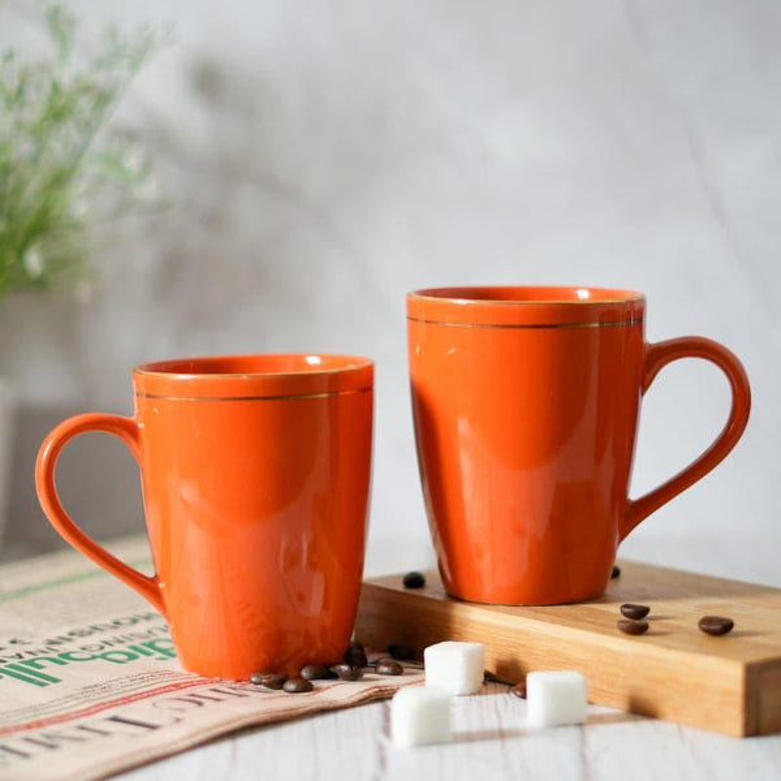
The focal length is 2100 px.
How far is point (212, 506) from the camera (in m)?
0.699
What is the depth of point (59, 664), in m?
0.750
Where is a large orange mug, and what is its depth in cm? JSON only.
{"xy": [540, 434], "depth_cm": 71.6}
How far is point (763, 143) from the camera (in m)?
0.931
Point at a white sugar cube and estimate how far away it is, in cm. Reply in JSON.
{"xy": [556, 698], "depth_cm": 66.9}
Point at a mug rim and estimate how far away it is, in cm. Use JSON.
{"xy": [180, 363], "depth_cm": 73.5}
